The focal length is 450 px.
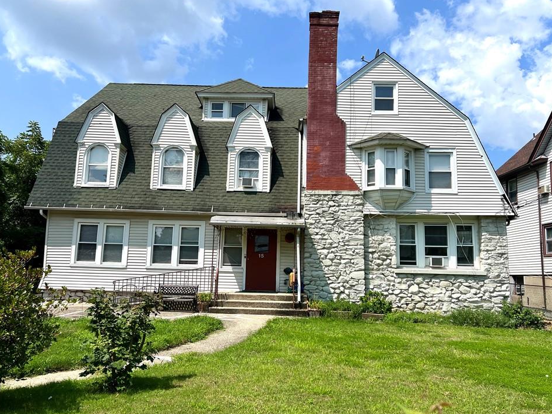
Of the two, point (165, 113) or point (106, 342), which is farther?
point (165, 113)

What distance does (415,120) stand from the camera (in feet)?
51.8

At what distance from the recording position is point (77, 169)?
16339 millimetres

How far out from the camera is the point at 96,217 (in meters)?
15.9

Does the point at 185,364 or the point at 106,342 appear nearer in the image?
the point at 106,342

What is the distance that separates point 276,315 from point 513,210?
8.65 m

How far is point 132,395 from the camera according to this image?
5.85 m

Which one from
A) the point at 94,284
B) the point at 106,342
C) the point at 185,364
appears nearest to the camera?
the point at 106,342

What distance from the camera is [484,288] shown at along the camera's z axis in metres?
14.8

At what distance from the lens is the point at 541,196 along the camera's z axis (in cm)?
2103

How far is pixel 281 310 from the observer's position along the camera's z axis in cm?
1351

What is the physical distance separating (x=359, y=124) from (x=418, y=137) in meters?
2.12

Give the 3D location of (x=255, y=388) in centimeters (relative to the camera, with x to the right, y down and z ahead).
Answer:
(-29, 246, 604)

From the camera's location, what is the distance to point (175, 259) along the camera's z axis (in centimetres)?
1574

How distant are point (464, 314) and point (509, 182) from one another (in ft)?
44.8

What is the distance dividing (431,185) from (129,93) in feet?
50.7

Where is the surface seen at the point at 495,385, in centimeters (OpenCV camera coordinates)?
(321, 261, 652)

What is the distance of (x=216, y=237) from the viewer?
15.9m

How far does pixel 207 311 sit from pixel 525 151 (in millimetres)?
20171

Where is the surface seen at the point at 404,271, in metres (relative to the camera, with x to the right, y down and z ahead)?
(4.29, 2.16, 14.91)

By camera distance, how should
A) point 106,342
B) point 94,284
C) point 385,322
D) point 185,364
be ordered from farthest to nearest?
point 94,284 > point 385,322 > point 185,364 > point 106,342

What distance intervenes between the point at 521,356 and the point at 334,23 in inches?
491
